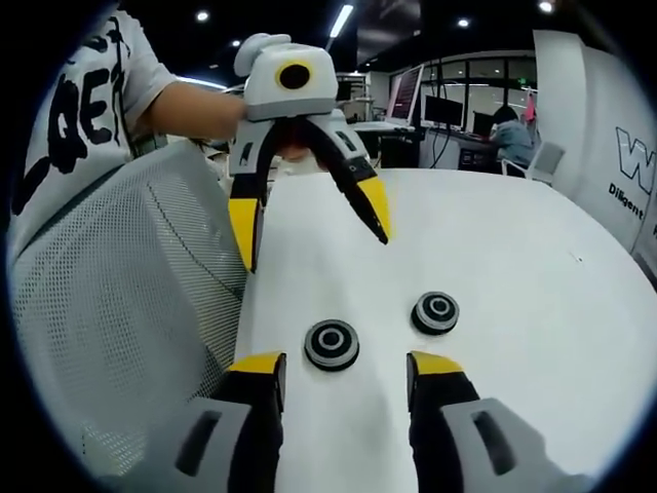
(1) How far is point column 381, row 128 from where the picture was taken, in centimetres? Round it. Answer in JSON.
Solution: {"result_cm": 62}
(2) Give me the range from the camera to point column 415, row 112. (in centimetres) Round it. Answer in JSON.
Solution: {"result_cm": 59}
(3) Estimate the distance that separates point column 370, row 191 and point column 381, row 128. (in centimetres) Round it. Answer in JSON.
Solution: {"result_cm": 61}
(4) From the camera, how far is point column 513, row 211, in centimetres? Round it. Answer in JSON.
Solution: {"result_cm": 38}
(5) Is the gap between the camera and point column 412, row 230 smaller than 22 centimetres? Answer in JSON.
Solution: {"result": false}
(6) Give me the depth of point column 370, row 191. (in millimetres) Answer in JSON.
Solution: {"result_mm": 149}
